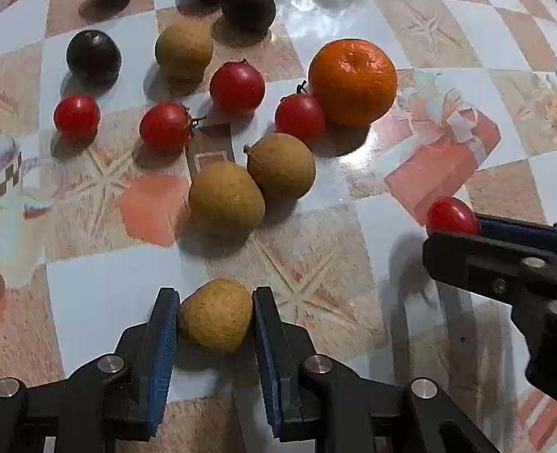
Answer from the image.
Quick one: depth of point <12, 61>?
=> about 13.5 centimetres
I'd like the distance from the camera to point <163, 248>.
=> about 13.0 centimetres
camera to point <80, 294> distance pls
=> about 12.0 centimetres
